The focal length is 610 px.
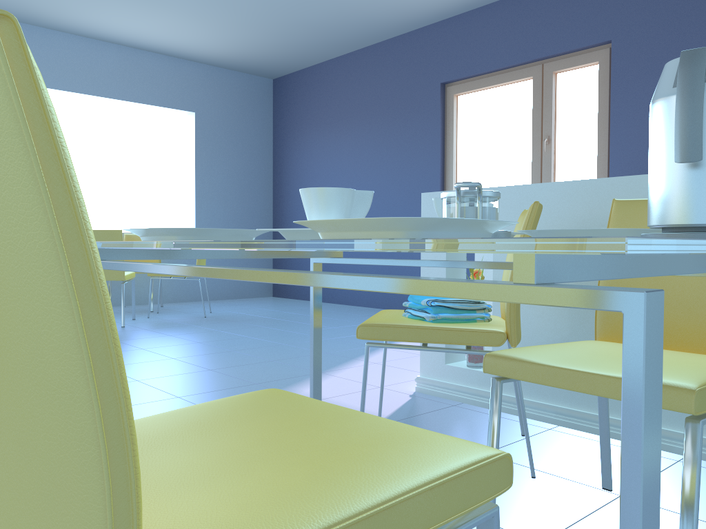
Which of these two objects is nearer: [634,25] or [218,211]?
[634,25]

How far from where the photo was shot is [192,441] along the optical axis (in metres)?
0.65

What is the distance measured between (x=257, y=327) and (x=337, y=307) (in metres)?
1.57

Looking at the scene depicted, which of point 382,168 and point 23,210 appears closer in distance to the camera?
point 23,210

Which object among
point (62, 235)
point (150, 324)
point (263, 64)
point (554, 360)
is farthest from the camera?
point (263, 64)

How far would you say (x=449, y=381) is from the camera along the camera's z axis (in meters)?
2.35

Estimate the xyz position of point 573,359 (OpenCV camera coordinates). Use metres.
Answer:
(0.40, 0.17, 1.12)

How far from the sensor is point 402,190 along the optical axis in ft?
18.1

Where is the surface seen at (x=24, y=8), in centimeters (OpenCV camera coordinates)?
(-266, -207, 495)

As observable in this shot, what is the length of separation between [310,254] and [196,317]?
367 centimetres

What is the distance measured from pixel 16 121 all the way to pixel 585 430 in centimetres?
195

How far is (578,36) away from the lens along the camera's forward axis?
14.0 ft

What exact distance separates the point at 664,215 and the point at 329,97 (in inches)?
228

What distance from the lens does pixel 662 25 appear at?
3842 millimetres

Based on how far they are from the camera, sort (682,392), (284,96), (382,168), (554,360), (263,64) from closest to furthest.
(682,392) → (554,360) → (382,168) → (263,64) → (284,96)

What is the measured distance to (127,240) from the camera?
577 cm

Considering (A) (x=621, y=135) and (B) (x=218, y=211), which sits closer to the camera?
(A) (x=621, y=135)

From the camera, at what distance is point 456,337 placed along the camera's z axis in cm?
157

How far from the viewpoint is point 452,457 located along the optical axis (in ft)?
1.92

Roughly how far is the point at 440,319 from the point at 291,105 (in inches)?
218

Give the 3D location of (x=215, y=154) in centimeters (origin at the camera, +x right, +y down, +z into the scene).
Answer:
(-147, -118, 654)

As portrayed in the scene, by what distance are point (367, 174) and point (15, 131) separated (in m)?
5.61

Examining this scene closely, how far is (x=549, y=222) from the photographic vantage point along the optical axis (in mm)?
2029
